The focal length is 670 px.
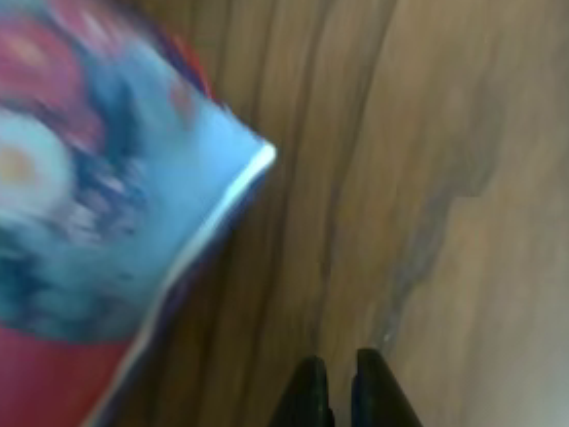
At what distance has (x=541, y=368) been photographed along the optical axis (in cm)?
12.0

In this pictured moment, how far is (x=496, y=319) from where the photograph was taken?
122 millimetres

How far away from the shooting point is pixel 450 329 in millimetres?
124

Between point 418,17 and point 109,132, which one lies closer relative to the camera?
point 109,132

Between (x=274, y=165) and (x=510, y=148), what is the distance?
4.6 cm

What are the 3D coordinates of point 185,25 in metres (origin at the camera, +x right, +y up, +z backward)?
(-0.020, 0.039, -0.138)

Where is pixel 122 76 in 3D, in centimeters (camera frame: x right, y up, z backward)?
(-2.1, 1.8, -8.7)

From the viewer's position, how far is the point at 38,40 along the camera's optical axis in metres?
0.085

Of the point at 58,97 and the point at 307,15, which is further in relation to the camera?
the point at 307,15

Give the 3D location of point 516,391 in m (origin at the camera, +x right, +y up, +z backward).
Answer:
(0.042, -0.032, -0.121)

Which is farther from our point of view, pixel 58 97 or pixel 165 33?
pixel 165 33

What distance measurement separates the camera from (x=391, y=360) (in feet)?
0.411

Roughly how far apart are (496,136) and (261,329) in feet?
0.191

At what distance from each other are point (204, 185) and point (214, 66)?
0.049 meters

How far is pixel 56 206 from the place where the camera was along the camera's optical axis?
8.4 cm

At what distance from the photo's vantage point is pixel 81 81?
0.278ft

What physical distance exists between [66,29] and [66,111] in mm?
11

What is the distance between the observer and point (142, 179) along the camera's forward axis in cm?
8.9

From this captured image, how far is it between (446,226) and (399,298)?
0.016 meters

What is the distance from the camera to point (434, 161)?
127mm
